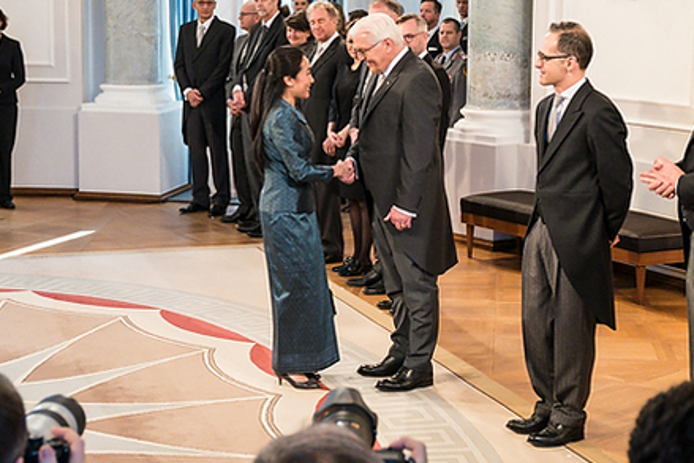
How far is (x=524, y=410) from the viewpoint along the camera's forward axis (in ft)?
14.0

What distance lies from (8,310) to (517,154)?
3087 mm

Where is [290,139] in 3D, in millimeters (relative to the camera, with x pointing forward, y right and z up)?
(4181, -207, 333)

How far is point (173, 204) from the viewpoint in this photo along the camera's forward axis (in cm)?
845

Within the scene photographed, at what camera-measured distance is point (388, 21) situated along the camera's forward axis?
14.6ft

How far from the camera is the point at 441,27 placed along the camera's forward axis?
26.3ft

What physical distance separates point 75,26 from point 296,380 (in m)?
4.99

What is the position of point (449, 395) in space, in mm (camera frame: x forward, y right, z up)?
(4404, 380, -608)

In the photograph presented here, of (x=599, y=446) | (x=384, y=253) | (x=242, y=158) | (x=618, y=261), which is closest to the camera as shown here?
(x=599, y=446)

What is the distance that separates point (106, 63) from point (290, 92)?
183 inches

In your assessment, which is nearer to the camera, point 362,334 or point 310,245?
point 310,245

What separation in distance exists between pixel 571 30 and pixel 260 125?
1.23 meters

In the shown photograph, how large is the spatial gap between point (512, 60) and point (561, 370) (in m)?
3.42

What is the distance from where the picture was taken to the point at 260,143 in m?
4.28

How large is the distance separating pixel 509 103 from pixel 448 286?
1467mm

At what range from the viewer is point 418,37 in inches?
214

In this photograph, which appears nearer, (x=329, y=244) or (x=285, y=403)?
(x=285, y=403)

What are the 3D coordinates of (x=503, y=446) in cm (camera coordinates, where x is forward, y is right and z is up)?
(389, 51, -70)

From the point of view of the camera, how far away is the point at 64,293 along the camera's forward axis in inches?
228

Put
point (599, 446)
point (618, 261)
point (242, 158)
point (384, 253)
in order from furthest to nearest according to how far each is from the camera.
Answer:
1. point (242, 158)
2. point (618, 261)
3. point (384, 253)
4. point (599, 446)

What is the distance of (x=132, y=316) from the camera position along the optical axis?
537 cm

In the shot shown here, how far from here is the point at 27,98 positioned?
28.5 feet
